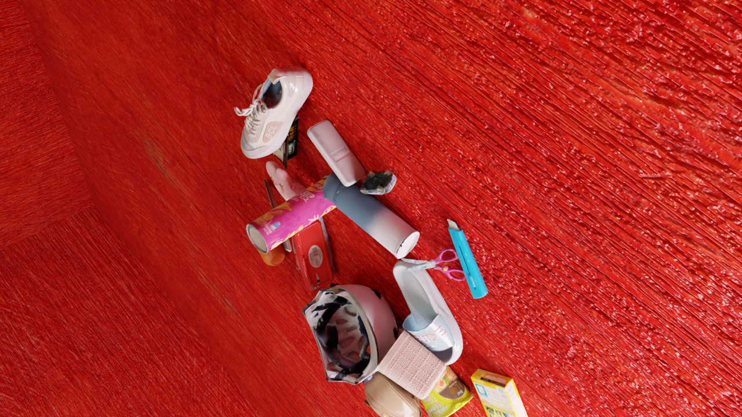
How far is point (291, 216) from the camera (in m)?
1.058
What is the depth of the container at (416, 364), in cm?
107.9
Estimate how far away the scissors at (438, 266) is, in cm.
98.4
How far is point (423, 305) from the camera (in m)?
1.034
